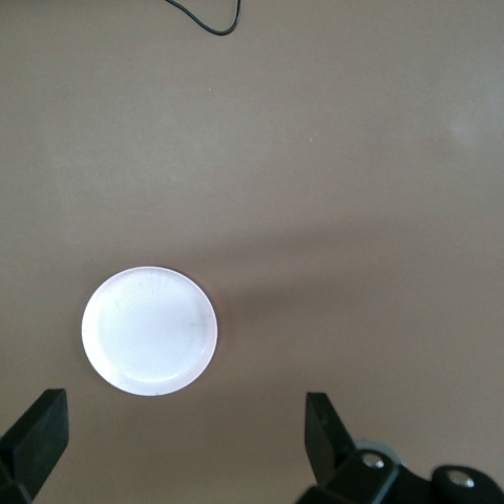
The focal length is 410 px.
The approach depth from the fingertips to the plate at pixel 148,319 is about 40 centimeters.
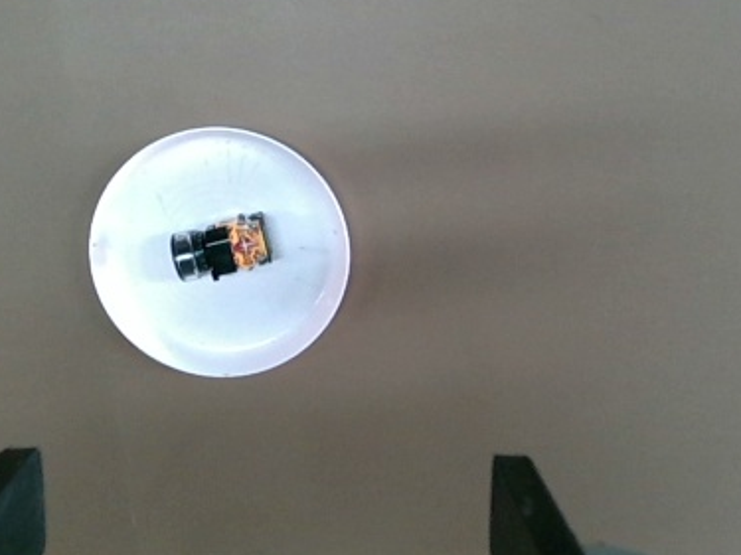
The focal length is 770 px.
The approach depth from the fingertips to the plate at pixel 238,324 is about 40 centimeters.
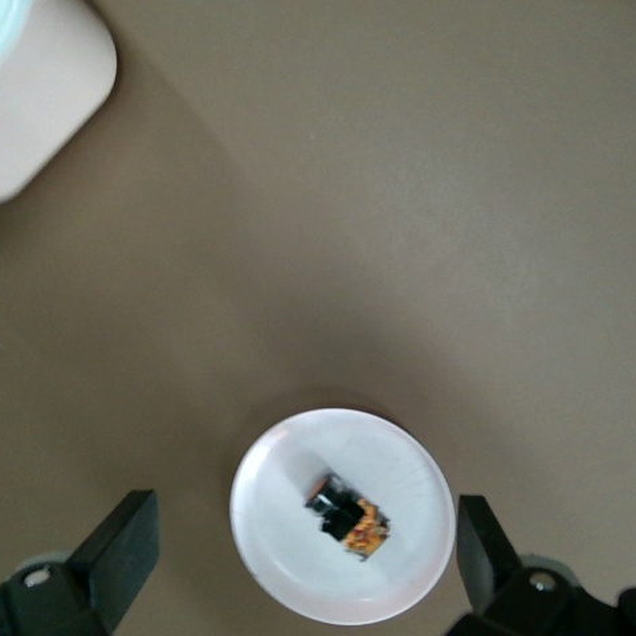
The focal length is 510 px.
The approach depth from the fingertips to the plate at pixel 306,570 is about 26 centimeters.
